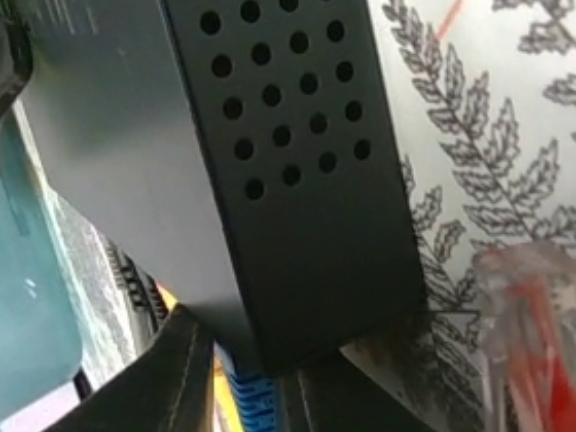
Between point <66, 73> and point <256, 149>, the more distant from the lens is point <66, 73>.
From where the picture was taken, point <165, 276> is about 5.4 inches away.
In this image, the depth of point <239, 330> is roughly 4.3 inches.
Point <435, 136> has a depth from the camera of 3.7 inches.
Point <231, 237> lies at roughly 4.0 inches from the camera.
Seen from the camera, point <192, 56> lies at a depth of 3.7 inches.
